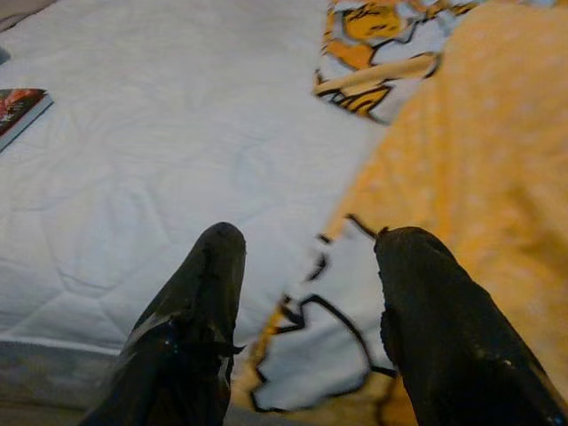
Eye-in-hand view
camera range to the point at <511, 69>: 12in
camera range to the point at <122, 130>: 18in
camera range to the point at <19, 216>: 15in
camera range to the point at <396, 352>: 3in
